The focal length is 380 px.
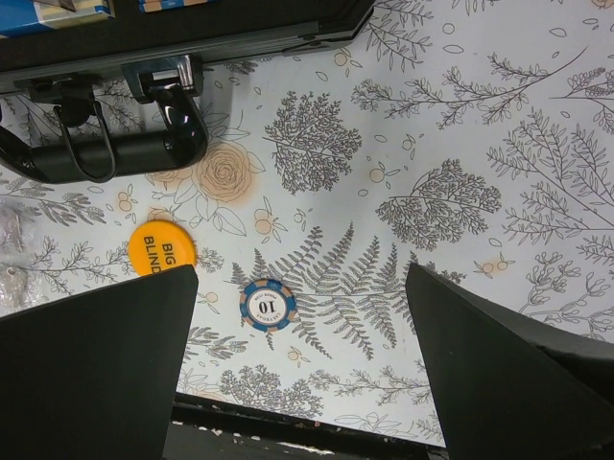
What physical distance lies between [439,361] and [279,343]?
177mm

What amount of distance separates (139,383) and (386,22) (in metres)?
0.215

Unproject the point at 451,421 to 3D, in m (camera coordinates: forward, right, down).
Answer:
(0.106, 0.041, 0.054)

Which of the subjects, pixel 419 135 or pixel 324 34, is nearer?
pixel 324 34

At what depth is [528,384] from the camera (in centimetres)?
7.0

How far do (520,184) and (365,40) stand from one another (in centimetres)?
12.8

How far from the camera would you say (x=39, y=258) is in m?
0.276

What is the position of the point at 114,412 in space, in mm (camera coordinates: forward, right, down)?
(85, -44, 41)

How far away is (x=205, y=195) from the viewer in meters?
0.251

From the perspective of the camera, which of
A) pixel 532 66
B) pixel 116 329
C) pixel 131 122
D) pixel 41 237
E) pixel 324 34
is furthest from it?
pixel 41 237

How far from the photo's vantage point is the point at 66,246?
271 millimetres

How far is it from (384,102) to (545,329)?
171 mm

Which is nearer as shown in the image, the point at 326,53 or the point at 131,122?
the point at 326,53

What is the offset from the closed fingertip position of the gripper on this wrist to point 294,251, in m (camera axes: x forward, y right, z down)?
(0.106, -0.006, -0.004)

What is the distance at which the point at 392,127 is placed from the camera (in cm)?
22.7

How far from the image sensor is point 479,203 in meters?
0.234

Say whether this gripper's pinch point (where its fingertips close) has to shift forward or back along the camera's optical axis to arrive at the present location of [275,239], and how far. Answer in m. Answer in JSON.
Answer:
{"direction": "forward", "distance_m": 0.104}

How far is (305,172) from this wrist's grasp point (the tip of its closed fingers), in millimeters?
106

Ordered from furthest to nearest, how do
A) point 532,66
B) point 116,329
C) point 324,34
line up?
point 532,66 → point 324,34 → point 116,329

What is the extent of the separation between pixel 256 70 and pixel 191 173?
0.256 ft

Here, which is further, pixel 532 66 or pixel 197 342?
pixel 197 342

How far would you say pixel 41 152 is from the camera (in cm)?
23.0

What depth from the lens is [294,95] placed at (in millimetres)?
228

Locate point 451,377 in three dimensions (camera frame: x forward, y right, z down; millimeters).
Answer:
(105, 41, 41)

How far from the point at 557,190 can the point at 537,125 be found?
42 millimetres

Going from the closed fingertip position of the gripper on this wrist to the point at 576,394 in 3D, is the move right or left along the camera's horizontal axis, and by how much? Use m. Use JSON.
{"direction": "right", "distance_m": 0.044}

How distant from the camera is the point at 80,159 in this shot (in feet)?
0.744
